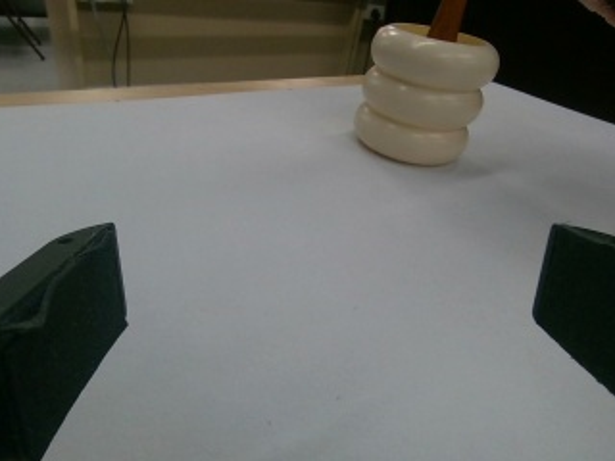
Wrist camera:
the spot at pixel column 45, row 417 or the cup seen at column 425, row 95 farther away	the cup seen at column 425, row 95
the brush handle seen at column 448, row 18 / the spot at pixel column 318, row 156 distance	14.7 cm
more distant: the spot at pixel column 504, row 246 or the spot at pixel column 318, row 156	the spot at pixel column 318, row 156
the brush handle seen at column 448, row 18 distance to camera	33.1 cm
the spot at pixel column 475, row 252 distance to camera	27.5 cm
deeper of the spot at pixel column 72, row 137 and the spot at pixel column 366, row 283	the spot at pixel column 72, row 137
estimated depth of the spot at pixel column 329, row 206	29.2 cm
